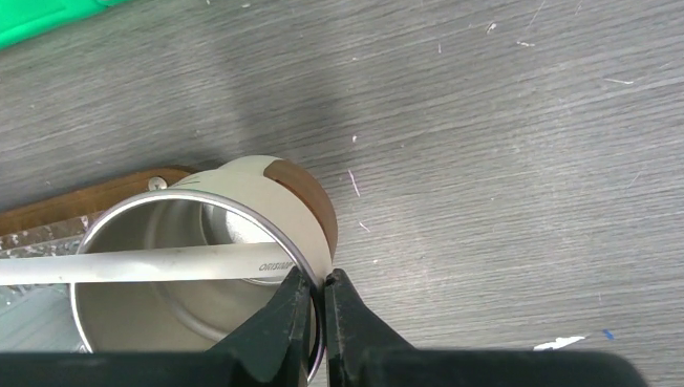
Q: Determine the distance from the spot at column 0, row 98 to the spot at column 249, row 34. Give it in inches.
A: approximately 6.9 inches
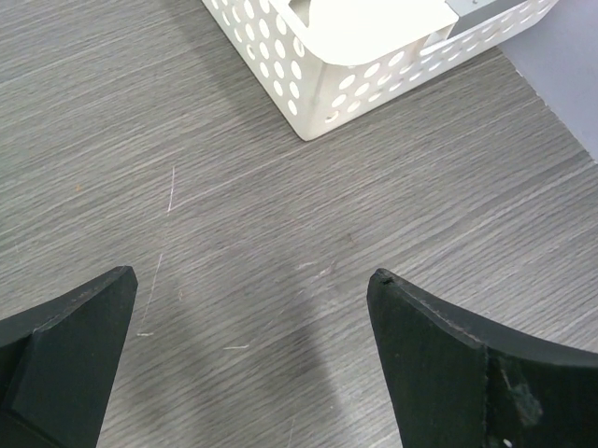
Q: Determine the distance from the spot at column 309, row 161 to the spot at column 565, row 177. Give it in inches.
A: approximately 6.0 inches
